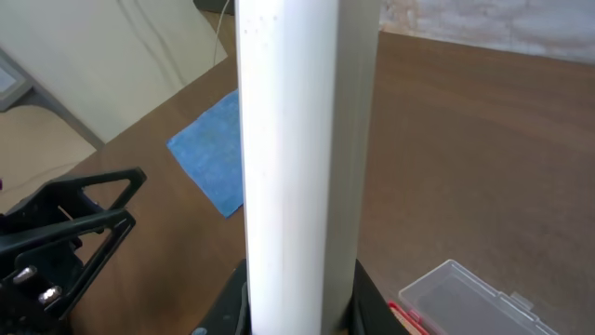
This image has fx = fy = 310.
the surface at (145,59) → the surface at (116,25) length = 17.0 cm
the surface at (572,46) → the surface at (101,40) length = 151.7 cm
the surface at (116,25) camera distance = 128.5 cm
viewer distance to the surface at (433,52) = 53.0 cm
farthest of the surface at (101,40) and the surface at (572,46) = the surface at (101,40)
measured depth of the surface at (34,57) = 115.0 cm
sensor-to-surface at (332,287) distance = 6.8 cm
